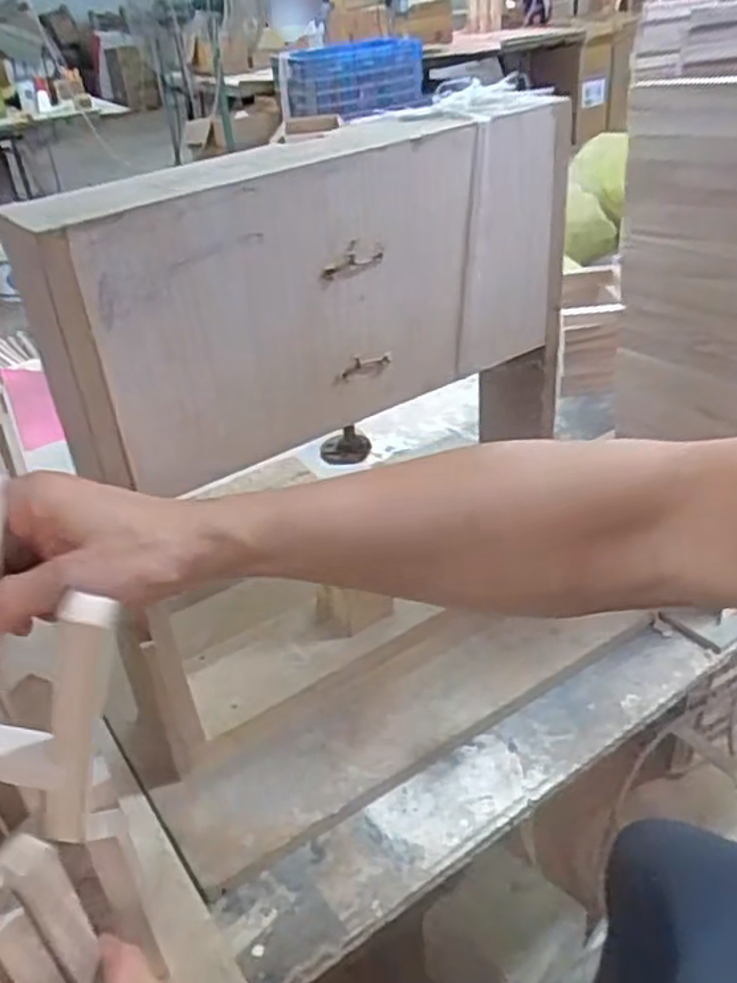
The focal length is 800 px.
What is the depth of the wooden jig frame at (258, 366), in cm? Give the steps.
Opposite edges: (43, 196), (177, 775)
Physical size ≈ 41.1 cm
Size in pixels = √((177 − 43)² + (775 − 196)²) = 594 px
Distance from the camera = focal length × physical size / size in pixels = 800 × 41.1 / 594 = 55.4 cm
